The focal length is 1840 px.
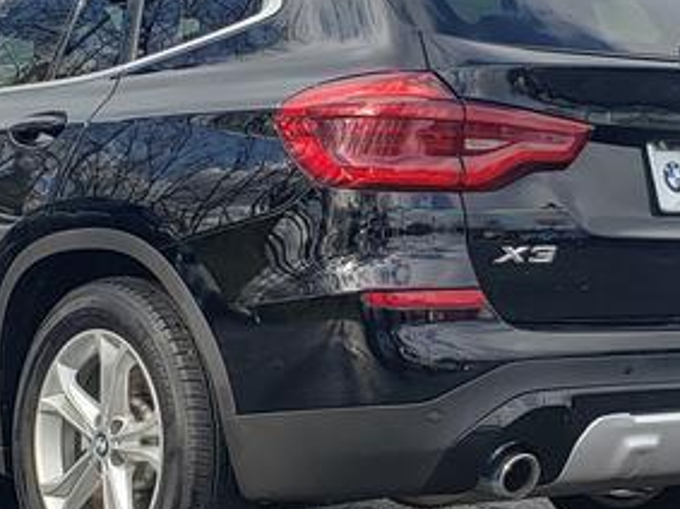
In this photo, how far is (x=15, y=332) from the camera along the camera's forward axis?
4784 millimetres

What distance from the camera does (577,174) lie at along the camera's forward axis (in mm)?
4112

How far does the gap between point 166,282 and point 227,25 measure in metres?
0.66

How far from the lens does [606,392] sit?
13.4 ft

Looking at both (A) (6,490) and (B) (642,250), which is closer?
(B) (642,250)

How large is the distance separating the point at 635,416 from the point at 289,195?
35.9 inches

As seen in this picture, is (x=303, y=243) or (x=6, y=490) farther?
(x=6, y=490)

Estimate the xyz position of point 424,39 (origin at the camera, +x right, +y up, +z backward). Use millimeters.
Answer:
(187, 480, -4104)

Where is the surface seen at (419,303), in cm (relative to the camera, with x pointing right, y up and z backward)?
(17, -10, -393)

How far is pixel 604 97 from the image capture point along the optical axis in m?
4.19

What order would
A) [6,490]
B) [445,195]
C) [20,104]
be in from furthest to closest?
[6,490] > [20,104] > [445,195]

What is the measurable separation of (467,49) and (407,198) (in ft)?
1.31

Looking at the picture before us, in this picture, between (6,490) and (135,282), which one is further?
(6,490)

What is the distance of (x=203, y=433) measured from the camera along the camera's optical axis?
13.8ft

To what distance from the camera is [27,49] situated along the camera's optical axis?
16.4 feet

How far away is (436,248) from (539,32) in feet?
2.17

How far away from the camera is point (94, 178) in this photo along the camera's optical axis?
448 cm

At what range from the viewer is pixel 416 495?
4038 millimetres

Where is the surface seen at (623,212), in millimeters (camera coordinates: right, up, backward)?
(637, 95, -4174)

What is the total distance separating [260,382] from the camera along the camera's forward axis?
408cm

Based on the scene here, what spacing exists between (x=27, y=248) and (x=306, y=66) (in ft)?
3.15

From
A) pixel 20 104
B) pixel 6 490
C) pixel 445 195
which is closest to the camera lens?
pixel 445 195

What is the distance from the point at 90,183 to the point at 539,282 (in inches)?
45.5
